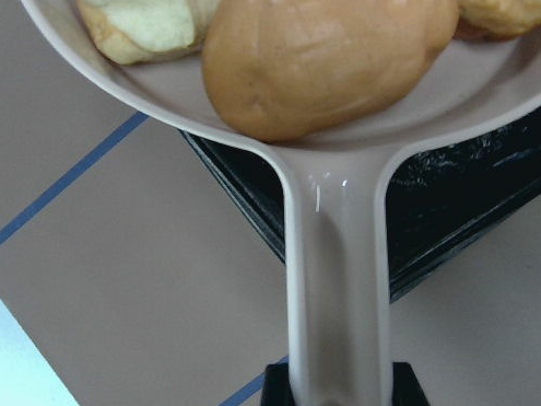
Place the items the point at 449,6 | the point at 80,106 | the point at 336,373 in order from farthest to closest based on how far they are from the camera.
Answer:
the point at 80,106, the point at 449,6, the point at 336,373

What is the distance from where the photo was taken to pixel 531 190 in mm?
285

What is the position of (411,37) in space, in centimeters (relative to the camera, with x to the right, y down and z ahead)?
(4.4, -5.1, 15.7)

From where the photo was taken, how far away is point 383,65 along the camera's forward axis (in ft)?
0.516

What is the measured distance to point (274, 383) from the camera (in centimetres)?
14.4

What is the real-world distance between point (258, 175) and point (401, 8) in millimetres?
141

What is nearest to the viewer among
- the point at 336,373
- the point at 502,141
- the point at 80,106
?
the point at 336,373

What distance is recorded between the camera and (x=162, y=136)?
0.429 m

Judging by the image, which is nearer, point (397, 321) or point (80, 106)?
point (397, 321)

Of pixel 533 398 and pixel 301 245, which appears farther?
pixel 533 398

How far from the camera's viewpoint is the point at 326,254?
0.147 meters

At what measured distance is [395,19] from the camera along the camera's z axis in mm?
154

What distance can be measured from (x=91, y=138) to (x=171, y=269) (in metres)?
0.130

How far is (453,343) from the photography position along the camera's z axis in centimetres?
38.8

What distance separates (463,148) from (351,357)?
19.7 centimetres

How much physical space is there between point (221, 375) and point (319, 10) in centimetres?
33.9

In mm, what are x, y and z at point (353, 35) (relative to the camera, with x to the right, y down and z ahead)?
(25, -50, 153)

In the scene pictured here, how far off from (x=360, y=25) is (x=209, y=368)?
13.34 inches

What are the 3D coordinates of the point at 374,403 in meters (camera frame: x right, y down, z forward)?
(0.028, 0.054, 0.133)

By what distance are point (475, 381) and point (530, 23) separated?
0.293 metres

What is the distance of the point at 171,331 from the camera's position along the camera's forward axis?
1.403 ft

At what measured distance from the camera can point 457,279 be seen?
15.22 inches

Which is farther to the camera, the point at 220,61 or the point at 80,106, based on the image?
the point at 80,106
